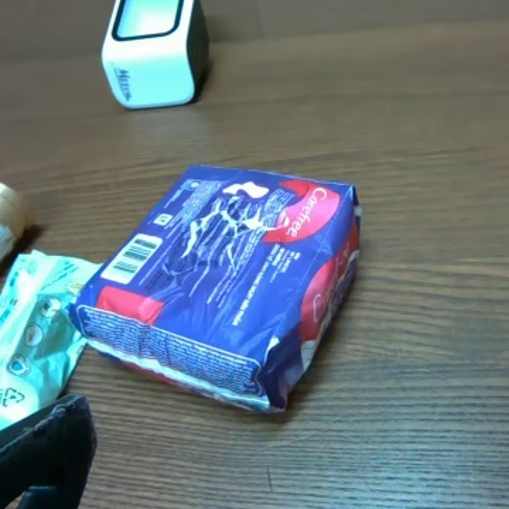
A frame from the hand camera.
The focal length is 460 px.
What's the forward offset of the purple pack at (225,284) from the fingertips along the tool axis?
12.3 centimetres.
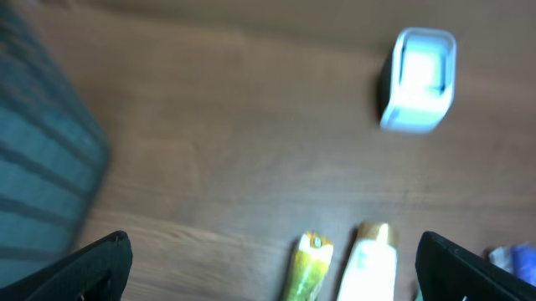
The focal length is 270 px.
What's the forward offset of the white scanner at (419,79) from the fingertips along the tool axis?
34.2 centimetres.
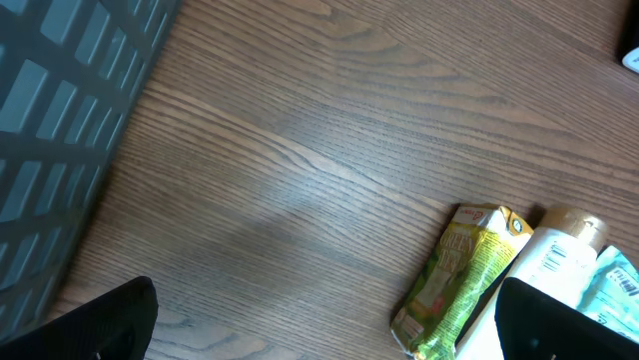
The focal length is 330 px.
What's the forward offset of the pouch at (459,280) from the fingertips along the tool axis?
11.5 centimetres.
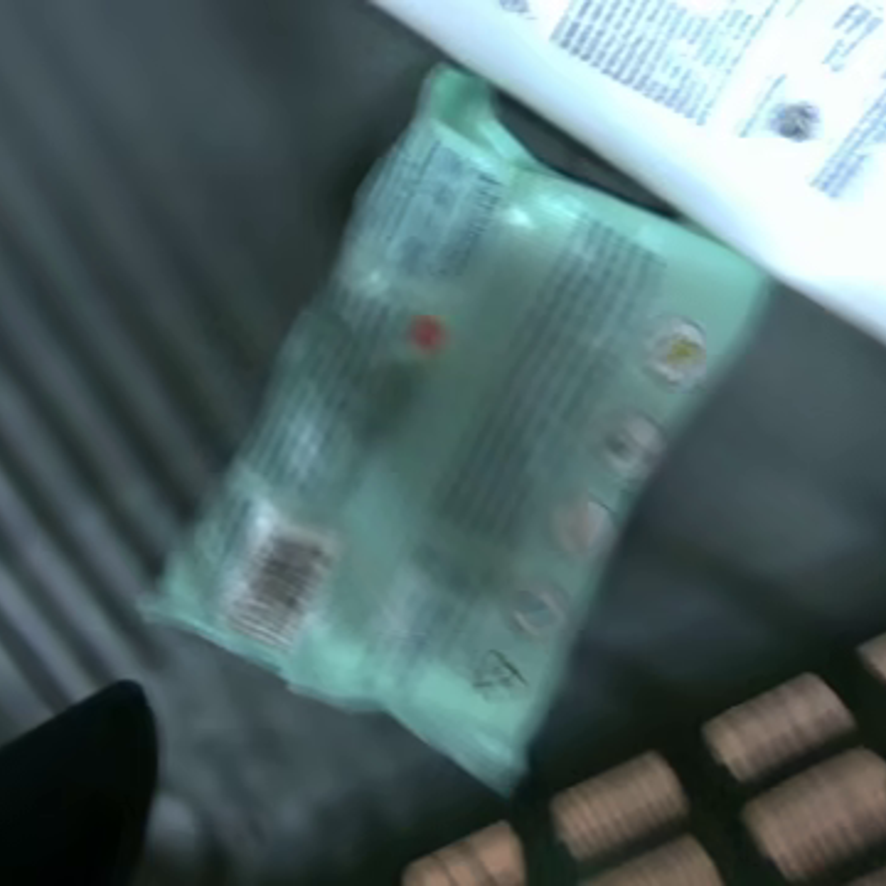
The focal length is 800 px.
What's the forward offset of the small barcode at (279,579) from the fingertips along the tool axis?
7.2 centimetres.
